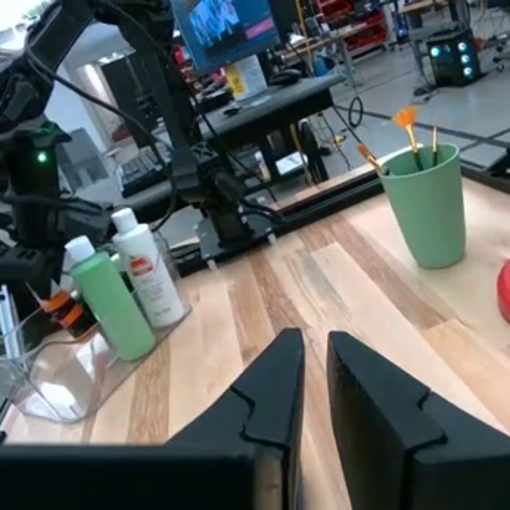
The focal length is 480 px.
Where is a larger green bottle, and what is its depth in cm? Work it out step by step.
Position in the image: (126, 329)
Opposite edges: (75, 238), (141, 357)
Size in pixels = √((141 - 75)² + (357 - 238)²) = 136 px
Actual size ≈ 16.7 cm
Distance from the camera = focal length × actual size / size in pixels = 480 × 16.7 / 136 = 58.9 cm
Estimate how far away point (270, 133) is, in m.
1.253
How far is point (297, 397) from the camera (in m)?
0.080
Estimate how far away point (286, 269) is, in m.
0.688
